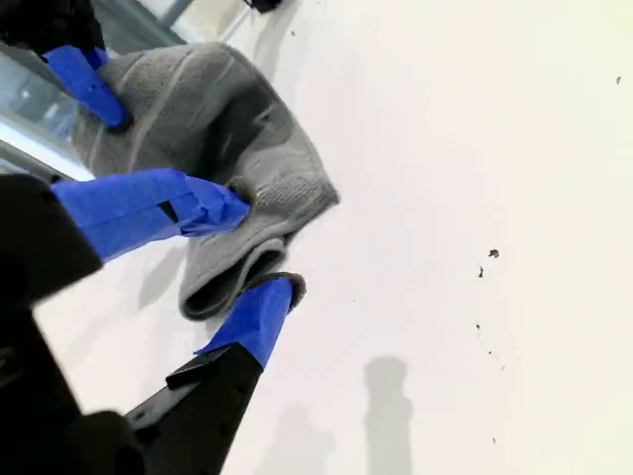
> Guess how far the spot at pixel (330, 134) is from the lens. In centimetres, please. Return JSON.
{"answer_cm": 31.1}
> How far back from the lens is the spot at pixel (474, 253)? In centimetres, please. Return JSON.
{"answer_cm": 17.6}
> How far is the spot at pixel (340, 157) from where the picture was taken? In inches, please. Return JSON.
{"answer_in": 11.2}
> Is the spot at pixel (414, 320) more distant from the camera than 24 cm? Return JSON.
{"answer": false}
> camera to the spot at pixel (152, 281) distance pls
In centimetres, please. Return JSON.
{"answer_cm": 40.9}
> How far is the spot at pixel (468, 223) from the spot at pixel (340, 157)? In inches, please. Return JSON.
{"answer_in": 4.7}
